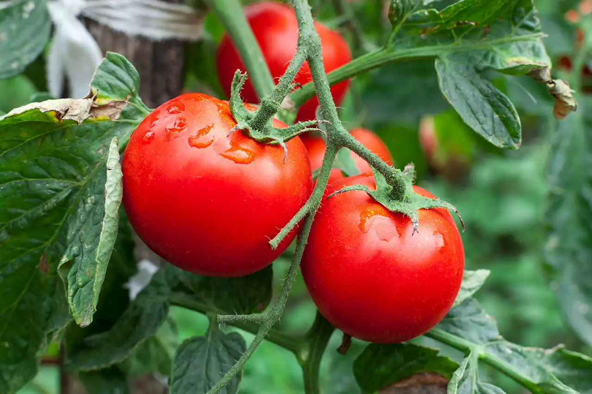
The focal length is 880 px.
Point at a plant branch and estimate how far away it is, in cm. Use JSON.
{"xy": [399, 56], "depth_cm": 37.8}
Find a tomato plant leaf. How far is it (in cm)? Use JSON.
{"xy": [86, 236], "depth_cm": 32.7}
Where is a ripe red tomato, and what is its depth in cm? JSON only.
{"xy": [211, 188], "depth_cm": 30.7}
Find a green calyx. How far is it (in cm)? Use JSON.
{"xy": [401, 196], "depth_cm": 33.0}
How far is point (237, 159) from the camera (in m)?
0.310
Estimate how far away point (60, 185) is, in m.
0.342
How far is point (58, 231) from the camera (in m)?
0.349
